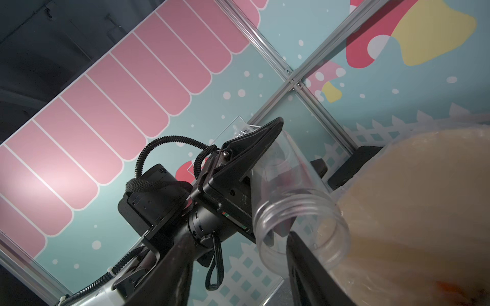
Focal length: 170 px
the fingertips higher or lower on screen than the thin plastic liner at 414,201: lower
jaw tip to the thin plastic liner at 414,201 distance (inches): 9.8
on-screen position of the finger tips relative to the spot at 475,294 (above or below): above
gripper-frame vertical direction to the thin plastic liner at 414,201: down
